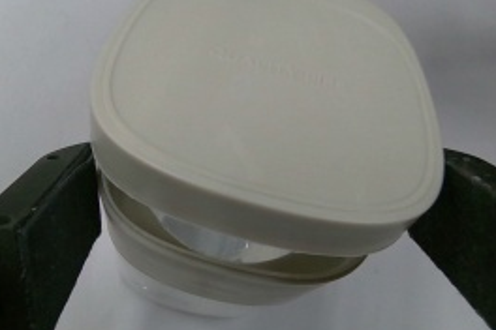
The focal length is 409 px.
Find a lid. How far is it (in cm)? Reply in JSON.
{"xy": [267, 96], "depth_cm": 7.8}
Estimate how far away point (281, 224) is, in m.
0.068
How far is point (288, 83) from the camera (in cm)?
8.1
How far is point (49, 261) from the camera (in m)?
0.075
